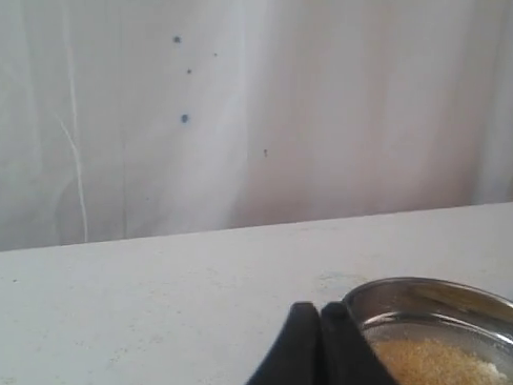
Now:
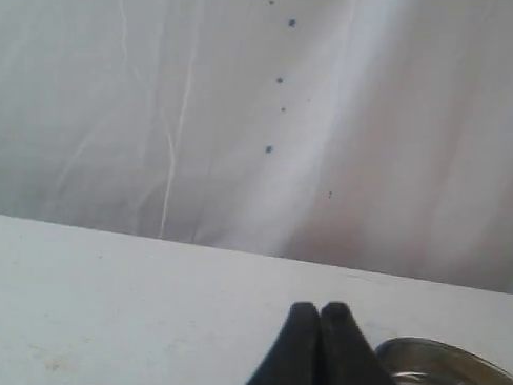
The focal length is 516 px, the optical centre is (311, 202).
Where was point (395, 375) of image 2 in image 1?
[368, 322]
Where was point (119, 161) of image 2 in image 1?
[14, 169]
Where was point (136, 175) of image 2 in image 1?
[39, 179]
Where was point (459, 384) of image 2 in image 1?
[435, 313]
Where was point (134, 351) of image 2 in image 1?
[69, 378]
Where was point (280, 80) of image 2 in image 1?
[176, 39]
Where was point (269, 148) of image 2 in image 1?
[185, 117]
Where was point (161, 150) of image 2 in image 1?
[60, 146]
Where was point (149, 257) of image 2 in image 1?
[74, 266]
